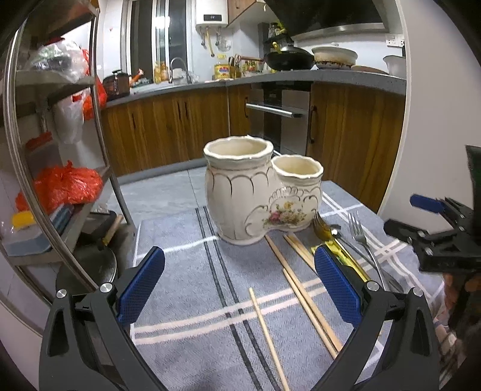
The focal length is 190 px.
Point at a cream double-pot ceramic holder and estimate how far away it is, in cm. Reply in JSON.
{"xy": [258, 192], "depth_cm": 21.0}
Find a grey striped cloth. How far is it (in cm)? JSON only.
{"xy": [186, 288], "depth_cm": 20.0}
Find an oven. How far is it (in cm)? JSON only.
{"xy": [279, 120], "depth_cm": 85.4}
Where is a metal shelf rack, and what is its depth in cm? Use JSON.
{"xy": [99, 110], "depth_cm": 57.6}
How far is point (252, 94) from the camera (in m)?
1.04
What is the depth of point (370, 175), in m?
0.45
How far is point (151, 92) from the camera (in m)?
1.22
